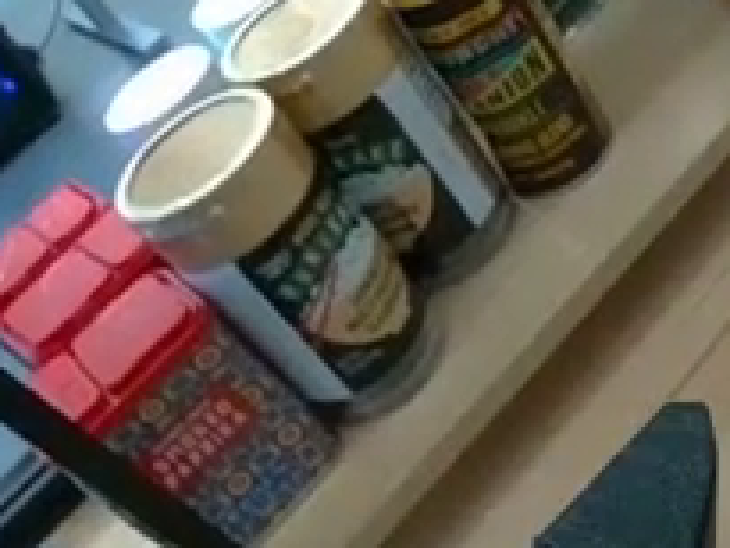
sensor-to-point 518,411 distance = 44.7 centimetres
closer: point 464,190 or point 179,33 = Point 464,190
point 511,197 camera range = 45.9 centimetres
